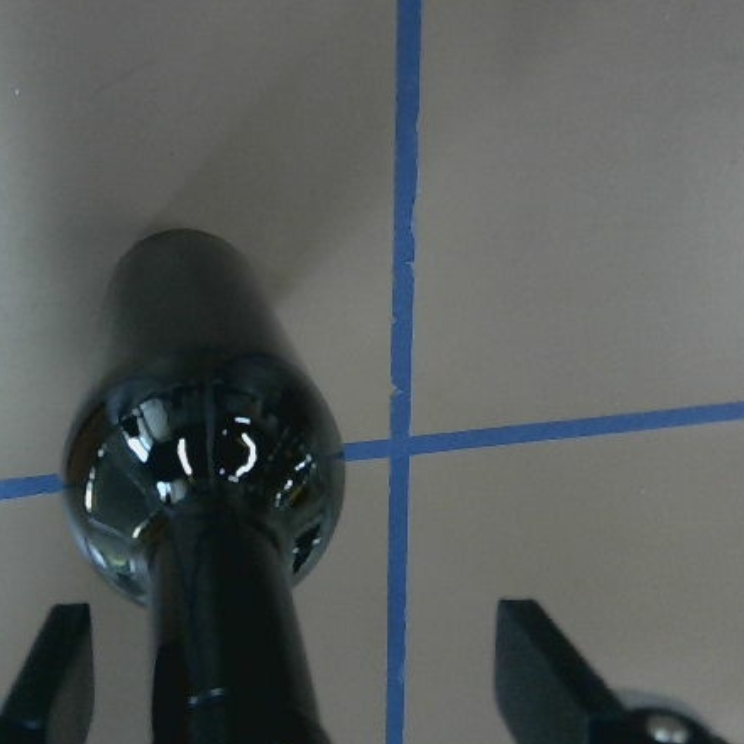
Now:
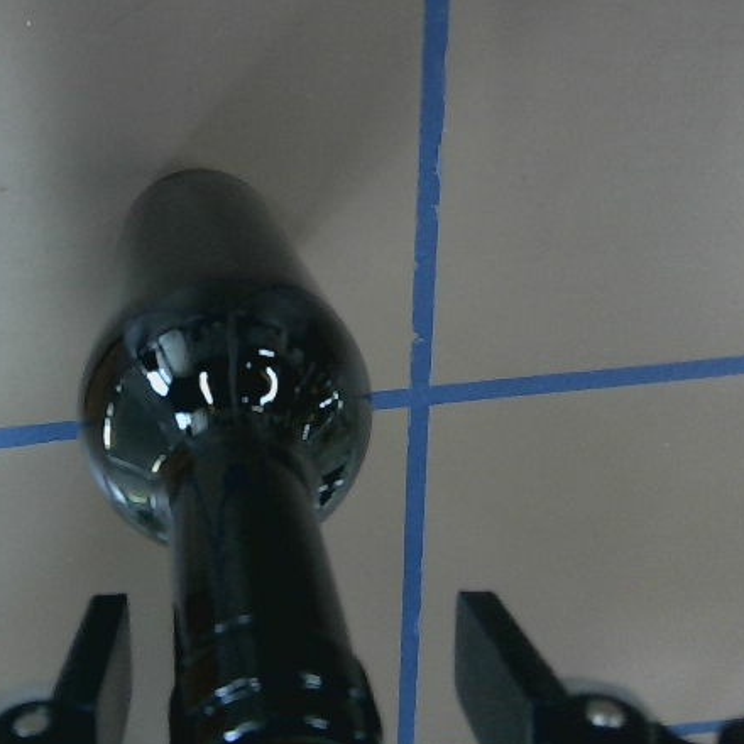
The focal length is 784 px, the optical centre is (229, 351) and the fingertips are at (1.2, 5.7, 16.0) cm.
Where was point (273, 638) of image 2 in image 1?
[239, 711]
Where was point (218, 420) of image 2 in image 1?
[196, 489]
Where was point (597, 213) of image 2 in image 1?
[566, 269]
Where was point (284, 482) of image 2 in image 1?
[258, 551]
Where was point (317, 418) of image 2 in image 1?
[290, 483]
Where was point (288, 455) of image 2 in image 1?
[261, 523]
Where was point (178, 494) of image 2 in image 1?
[155, 561]
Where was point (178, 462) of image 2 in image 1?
[157, 529]
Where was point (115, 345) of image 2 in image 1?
[98, 411]
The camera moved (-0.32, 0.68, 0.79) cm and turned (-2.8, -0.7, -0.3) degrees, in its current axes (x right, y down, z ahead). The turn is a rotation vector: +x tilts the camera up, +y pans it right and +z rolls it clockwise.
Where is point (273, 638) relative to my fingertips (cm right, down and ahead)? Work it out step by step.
Match in image 1: (239, 711)
Lens distortion: small
Corrected for the turn = (239, 711) rotated by (2.8, 0.7, 0.3) degrees = (247, 666)
Disparity in y = 666 - 638 = 28 px
Pixels from centre = 666 - 351 = 315 px
Depth = (focal length × move down - pixels from centre × move ahead) / disparity = (784 × 0.68 - 315 × 0.79) / 28 = (533.12 - 248.85) / 28 = 284.27 / 28 = 10.2 cm
Right of the camera = (x - centre x) × depth / focal length = (273 - 229) × 10.2 / 784 = 0.6 cm
Down from the camera = (y - centre y) × depth / focal length = (638 - 351) × 10.2 / 784 = 3.7 cm
Offset = (right, down, depth) - fingertips = (0.6, 3.7, 10.2) - (1.2, 5.7, 16.0) = (-0.6, -2.0, -5.8) cm
If I closed now, would that point be between the fingertips? no
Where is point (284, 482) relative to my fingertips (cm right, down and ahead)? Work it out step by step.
Match in image 1: (258, 551)
Lens distortion: small
Corrected for the turn = (258, 551) rotated by (2.8, 0.7, 0.3) degrees = (266, 511)
Disparity in y = 511 - 482 = 29 px
Pixels from centre = 511 - 351 = 160 px
Depth = (focal length × move down - pixels from centre × move ahead) / disparity = (784 × 0.68 - 160 × 0.79) / 29 = (533.12 - 126.4) / 29 = 406.72 / 29 = 14.0 cm
Right of the camera = (x - centre x) × depth / focal length = (284 - 229) × 14.0 / 784 = 1.0 cm
Down from the camera = (y - centre y) × depth / focal length = (482 - 351) × 14.0 / 784 = 2.3 cm
Offset = (right, down, depth) - fingertips = (1.0, 2.3, 14.0) - (1.2, 5.7, 16.0) = (-0.2, -3.4, -2.0) cm
If I closed now, would that point be between the fingertips? no
